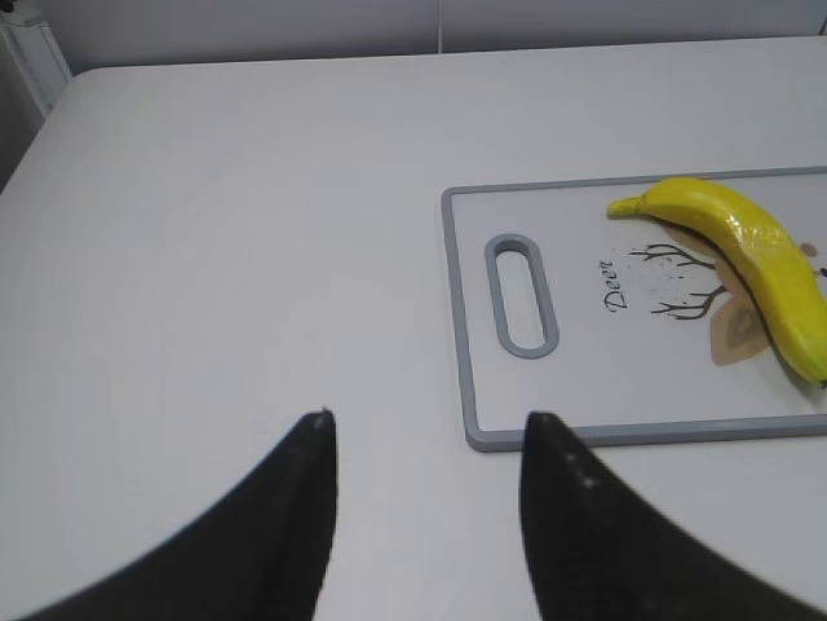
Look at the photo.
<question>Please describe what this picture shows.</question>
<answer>A yellow banana rests on a grey-edged cutting board bearing a printed deer design, which lies on a plain white surface, with two dark gripper fingers visible at the bottom of the view.</answer>
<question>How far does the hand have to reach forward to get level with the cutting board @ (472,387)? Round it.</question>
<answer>approximately 10 inches</answer>
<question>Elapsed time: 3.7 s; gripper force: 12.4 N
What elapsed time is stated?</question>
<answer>The stated elapsed time is 3.7 s.</answer>
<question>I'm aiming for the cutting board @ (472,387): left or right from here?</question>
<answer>right</answer>
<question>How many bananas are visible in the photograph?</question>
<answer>There is one banana visible.</answer>
